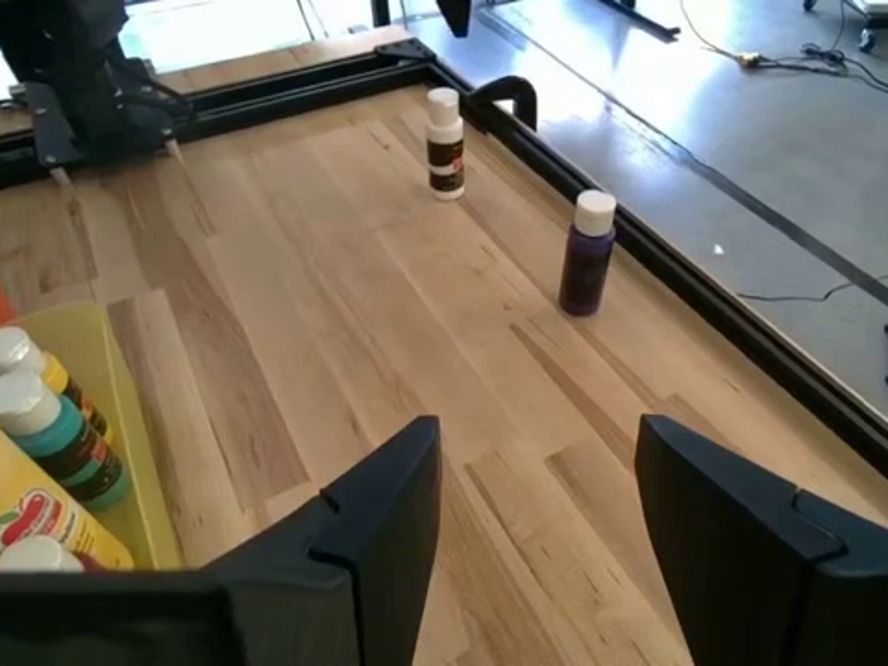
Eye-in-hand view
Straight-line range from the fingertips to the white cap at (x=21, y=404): 0.302 metres.
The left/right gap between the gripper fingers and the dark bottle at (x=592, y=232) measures 0.060 metres right.
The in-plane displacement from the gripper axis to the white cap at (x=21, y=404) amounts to 0.241 metres left and 0.079 metres down.
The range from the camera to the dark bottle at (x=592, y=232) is 0.420 metres.
